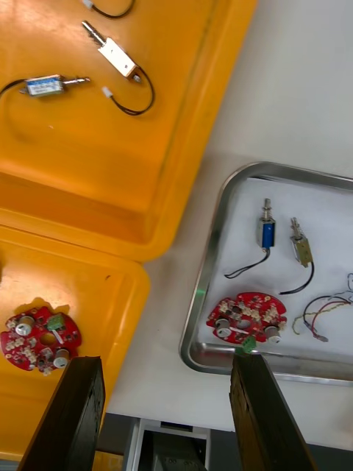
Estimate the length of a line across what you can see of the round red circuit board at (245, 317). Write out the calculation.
Real size ≈ 9.0 cm
Edges: (207, 320), (283, 315)
Size in pixels = √((283 − 207)² + (320 − 315)²) = 76 px
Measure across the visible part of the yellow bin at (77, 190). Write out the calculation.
Real size ≈ 29.2 cm
Edges: (127, 15), (127, 344)
Size in pixels = 344 − 15 = 329 px
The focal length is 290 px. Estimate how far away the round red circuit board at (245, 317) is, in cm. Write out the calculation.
Distance from the camera = focal length × real size / size in pixels = 290 × 9.0 / 76 = 34.3 cm
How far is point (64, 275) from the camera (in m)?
0.322
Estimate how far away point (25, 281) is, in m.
0.322
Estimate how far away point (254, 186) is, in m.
0.290
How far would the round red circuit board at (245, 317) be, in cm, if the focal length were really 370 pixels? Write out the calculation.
Distance from the camera = focal length × real size / size in pixels = 370 × 9.0 / 76 = 43.8 cm
